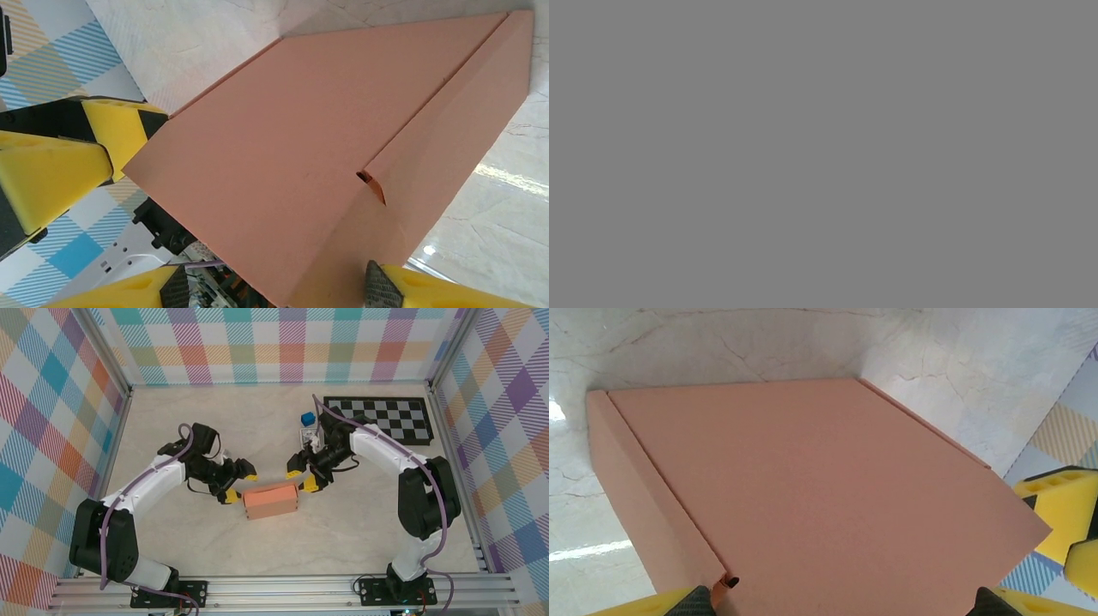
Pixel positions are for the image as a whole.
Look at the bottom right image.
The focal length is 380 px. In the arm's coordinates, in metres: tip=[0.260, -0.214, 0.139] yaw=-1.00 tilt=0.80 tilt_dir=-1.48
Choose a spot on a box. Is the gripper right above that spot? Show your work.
Box: at (826, 500)
Going straight down, the gripper lands at: (739, 500)
Error right in the picture: about 0.026 m
Error up in the picture: about -0.013 m
Picture right, in the arm's axes = (cos(yaw), sin(yaw)) = (cos(-1.00), sin(-1.00)) = (0.540, -0.841)
Picture up, in the arm's axes = (-sin(yaw), cos(yaw)) = (0.841, 0.540)
Move = error right * picture right + error up * picture up = 0.026 * (0.540, -0.841) + (-0.013) * (0.841, 0.540) = (0.003, -0.029) m
New position = tip + move = (0.260, -0.214) + (0.003, -0.029) = (0.263, -0.243) m
Distance to move = sqrt(0.003^2 + (-0.029)^2) = 0.029 m
Lined up (within 0.02 m)? 0.029 >= 0.02, so no
